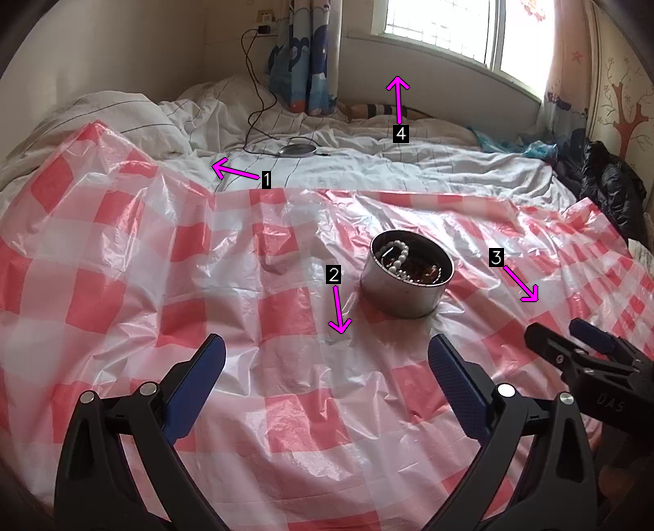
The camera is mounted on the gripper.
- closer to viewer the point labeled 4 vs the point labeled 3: The point labeled 3.
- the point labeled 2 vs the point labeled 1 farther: The point labeled 1.
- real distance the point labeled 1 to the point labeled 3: 68.7cm.
